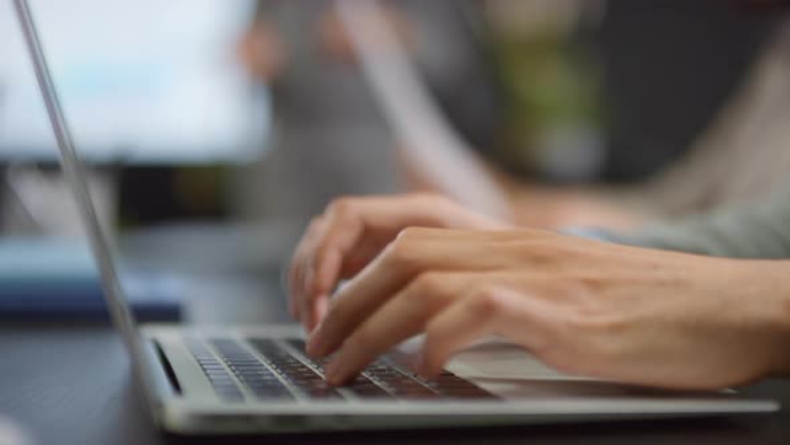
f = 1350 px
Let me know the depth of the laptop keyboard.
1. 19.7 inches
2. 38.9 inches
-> 1
